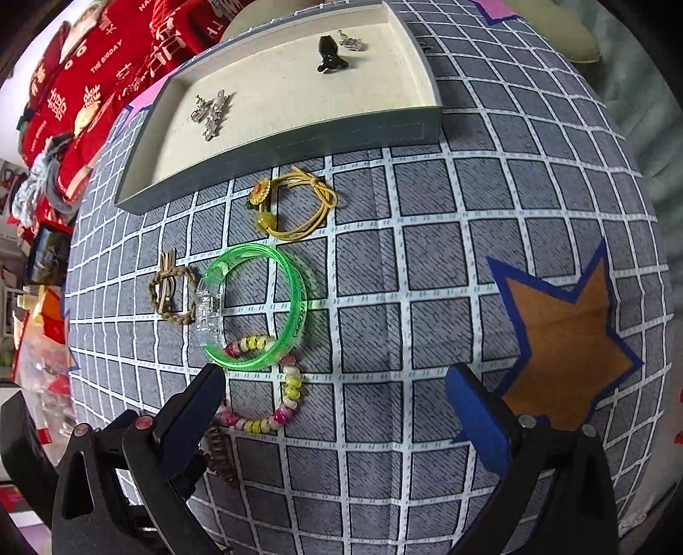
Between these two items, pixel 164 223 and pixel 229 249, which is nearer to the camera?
pixel 229 249

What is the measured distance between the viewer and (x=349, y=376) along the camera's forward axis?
0.139 meters

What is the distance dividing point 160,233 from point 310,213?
147 millimetres

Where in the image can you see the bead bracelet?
[274, 384]

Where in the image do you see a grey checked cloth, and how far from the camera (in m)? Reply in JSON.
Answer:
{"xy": [427, 264], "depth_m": 0.136}

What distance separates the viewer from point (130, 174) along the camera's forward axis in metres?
0.194

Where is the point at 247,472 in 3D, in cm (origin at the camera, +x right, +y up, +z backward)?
(-6.3, -12.9, -14.9)

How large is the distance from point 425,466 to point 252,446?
0.112m

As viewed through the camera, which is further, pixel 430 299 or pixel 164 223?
pixel 164 223

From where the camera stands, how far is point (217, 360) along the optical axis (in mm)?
141

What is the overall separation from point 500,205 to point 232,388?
20.6 cm

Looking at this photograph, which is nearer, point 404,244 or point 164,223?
point 404,244

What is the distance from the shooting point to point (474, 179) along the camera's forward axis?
0.438ft

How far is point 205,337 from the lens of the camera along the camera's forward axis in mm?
161

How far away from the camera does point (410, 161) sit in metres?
0.145

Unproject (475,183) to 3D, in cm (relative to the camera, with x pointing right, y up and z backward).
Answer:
(8.6, 6.6, -13.3)

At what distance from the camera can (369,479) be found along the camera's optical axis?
0.128 meters

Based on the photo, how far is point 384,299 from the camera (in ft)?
0.459

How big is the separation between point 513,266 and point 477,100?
0.430ft
